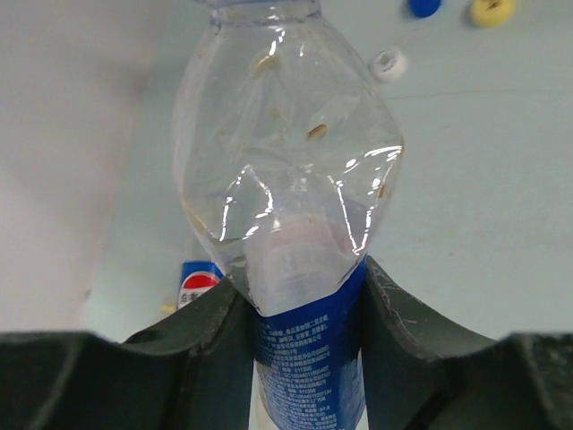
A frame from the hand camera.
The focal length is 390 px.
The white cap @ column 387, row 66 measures 0.033 meters across.
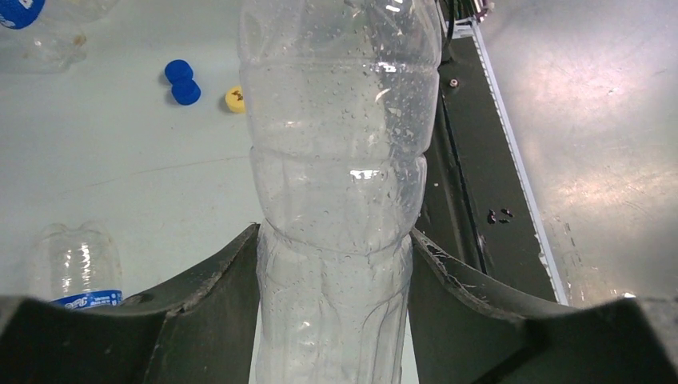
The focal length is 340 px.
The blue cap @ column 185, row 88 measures 0.030 meters across.
